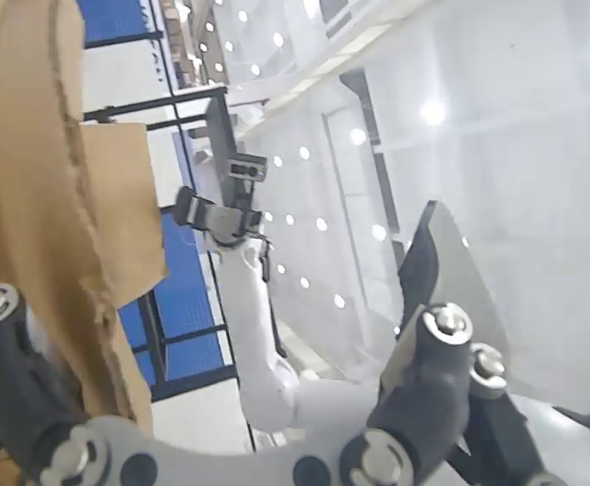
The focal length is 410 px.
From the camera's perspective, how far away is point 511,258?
5234mm

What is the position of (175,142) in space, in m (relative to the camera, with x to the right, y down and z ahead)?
(-0.907, -0.759, 2.966)

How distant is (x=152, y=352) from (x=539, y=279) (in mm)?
5015

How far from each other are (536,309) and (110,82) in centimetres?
512.4

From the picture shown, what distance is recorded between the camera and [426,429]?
7.3 cm

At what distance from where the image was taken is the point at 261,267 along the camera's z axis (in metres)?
0.699

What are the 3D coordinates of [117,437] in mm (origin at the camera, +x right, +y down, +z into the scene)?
(-27, 30, 63)

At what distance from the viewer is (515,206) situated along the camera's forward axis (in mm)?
5045

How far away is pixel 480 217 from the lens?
5367 mm

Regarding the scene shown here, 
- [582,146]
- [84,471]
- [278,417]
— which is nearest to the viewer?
[84,471]

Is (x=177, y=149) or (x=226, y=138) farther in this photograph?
(x=177, y=149)

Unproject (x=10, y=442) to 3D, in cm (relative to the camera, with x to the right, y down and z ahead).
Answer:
(-4.6, 3.3, 6.2)

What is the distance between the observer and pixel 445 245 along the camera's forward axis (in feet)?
0.372

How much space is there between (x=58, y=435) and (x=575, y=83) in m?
5.376

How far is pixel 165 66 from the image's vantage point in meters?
2.864

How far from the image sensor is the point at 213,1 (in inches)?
256.23

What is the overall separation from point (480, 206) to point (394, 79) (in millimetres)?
2040

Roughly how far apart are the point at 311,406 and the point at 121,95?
2769mm

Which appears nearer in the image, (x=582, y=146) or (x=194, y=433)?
(x=194, y=433)

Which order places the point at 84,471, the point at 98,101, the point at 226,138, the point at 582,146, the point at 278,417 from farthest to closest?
the point at 582,146 → the point at 98,101 → the point at 226,138 → the point at 278,417 → the point at 84,471

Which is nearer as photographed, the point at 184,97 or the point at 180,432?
the point at 184,97

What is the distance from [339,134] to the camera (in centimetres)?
635.8

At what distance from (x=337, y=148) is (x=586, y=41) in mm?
3257
